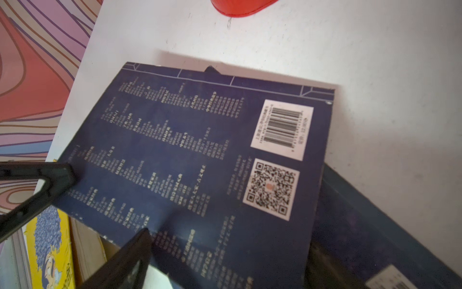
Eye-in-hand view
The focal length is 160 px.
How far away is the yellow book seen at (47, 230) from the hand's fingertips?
Approximately 278 millimetres.
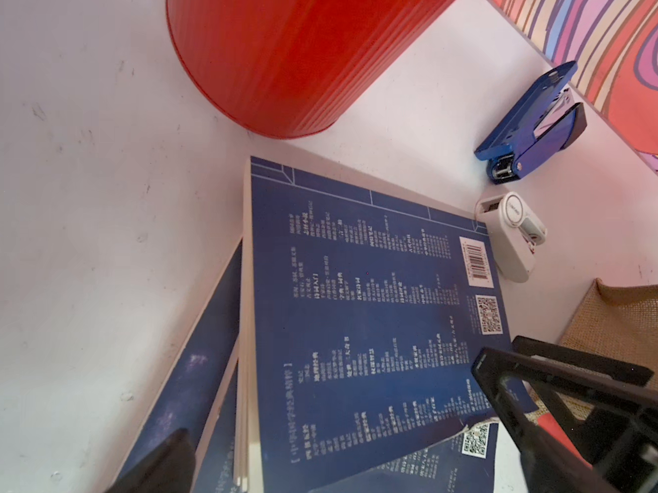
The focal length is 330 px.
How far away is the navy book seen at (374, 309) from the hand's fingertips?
Approximately 80 millimetres.
